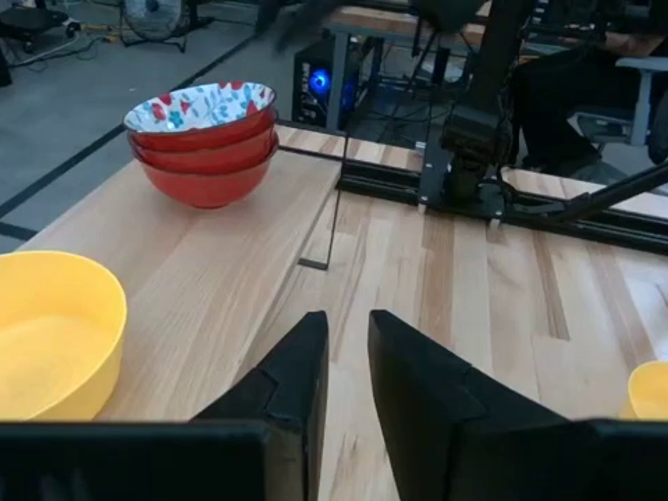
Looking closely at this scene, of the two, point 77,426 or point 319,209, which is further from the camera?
point 319,209

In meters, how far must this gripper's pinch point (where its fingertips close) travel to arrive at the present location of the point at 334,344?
0.37

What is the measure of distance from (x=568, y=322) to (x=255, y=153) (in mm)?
413

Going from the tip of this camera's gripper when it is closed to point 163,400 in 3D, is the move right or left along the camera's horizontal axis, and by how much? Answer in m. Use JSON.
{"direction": "left", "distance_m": 0.097}

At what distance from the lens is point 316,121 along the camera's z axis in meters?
2.67

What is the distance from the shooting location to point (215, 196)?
0.35 m

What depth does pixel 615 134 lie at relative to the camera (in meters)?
2.13

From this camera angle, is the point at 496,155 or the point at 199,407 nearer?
the point at 199,407

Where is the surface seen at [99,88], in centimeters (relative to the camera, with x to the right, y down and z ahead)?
(-160.6, -110.9, 299.3)

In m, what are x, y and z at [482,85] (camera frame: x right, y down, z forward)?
(0.184, -0.206, 0.573)

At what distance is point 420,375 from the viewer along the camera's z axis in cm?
7.3

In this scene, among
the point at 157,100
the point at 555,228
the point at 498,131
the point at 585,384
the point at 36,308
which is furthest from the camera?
the point at 555,228

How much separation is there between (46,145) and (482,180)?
2464 millimetres

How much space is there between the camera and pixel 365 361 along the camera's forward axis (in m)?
0.46

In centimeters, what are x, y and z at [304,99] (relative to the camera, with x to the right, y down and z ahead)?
(-18.0, -88.7, 265.0)

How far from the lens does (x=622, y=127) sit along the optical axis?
211.8cm

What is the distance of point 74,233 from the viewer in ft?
1.11

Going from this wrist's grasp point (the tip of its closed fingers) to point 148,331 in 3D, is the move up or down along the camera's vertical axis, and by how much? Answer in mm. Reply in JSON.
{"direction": "down", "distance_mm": 30}

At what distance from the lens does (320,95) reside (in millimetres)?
2552

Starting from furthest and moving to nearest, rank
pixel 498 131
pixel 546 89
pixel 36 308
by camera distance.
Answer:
pixel 546 89
pixel 498 131
pixel 36 308

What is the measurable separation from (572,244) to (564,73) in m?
1.77

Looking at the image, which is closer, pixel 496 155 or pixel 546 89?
pixel 496 155

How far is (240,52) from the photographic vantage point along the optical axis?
12.756 feet

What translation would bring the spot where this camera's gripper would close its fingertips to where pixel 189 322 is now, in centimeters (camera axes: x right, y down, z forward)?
(-9.7, 2.6, 17.4)

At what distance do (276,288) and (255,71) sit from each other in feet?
11.61

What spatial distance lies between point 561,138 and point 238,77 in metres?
2.29

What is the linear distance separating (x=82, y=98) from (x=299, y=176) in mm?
3036
